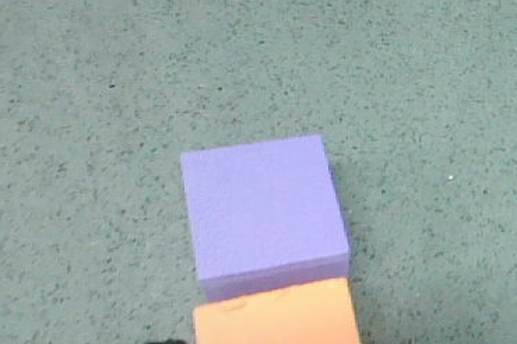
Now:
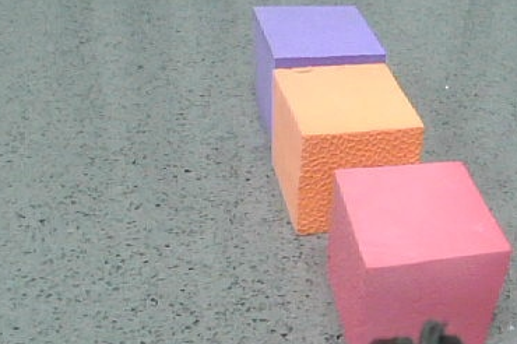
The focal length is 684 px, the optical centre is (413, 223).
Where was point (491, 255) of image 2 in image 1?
out of view
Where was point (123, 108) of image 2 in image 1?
[39, 254]
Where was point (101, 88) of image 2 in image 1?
[12, 216]
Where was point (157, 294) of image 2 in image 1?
out of view
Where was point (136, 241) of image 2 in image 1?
out of view
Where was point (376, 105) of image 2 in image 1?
out of view
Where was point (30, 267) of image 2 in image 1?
out of view
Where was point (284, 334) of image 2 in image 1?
out of view
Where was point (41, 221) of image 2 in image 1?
out of view
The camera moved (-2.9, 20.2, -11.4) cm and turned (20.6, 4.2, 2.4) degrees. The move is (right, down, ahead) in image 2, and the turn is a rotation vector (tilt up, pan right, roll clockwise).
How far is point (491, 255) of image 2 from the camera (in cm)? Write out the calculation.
Same point in image 1: out of view, so can't triangulate
Depth by eye: about 26.0 cm
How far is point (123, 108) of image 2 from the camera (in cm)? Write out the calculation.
Same point in image 1: (39, 254)
Lens distortion: small
Without the rotation = (39, 254) rotated by (-20.6, -4.2, -2.4) degrees = (-62, 544)
Shift in y = 544 - 108 = 436 px
Pixels from centre = 544 - 223 = 321 px
Depth = (focal length * move down - pixels from centre * move ahead) / shift = (684 * 20.2 - 321 * (-11.4)) / 436 = (13816.8 - (-3659.4)) / 436 = 17476.2 / 436 = 40.1 cm
